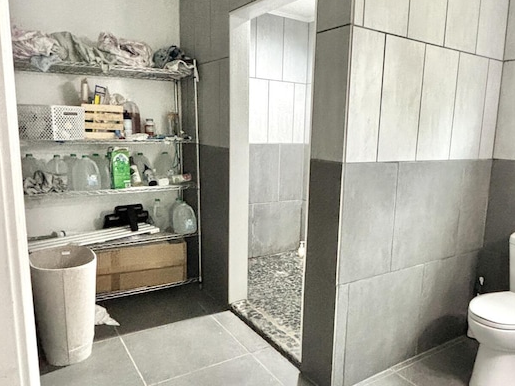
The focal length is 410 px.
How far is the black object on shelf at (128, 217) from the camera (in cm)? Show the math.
Endpoints: (104, 216), (148, 219)
Actual size ≈ 32.6 cm
Size in the image = √((148 - 104)² + (219 - 216)²) = 44 px
Distance from the camera = focal length × actual size / size in the image = 410 × 32.6 / 44 = 303.8 cm
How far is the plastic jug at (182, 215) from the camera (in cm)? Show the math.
Endpoints: (183, 200), (183, 235)
Actual size ≈ 26.9 cm
Size in the image = 235 - 200 = 35 px
Distance from the camera = focal length × actual size / size in the image = 410 × 26.9 / 35 = 315.1 cm
